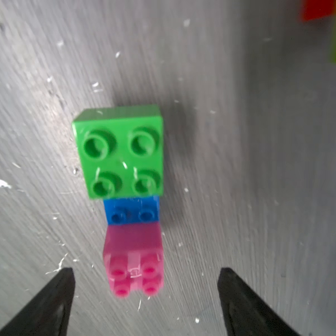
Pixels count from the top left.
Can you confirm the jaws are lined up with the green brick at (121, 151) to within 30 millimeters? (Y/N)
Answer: N
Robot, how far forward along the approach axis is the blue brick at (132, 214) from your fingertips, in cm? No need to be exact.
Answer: 2 centimeters from the fingertips.
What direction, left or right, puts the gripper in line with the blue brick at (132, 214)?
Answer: For the blue brick at (132, 214), it's left.
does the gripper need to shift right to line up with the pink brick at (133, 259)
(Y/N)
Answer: N
